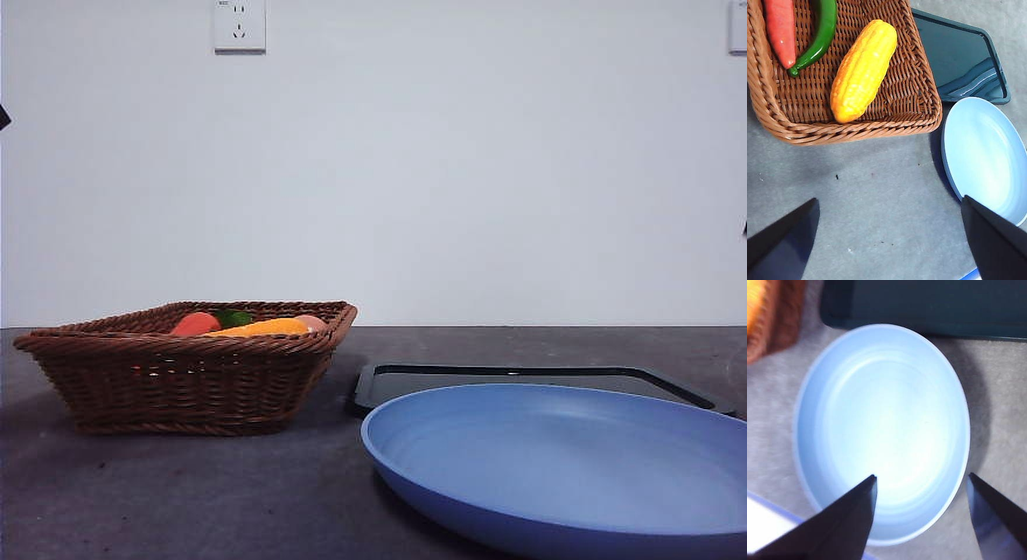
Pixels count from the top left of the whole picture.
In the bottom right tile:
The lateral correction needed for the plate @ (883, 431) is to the left.
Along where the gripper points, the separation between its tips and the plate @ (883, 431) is 139 millimeters.
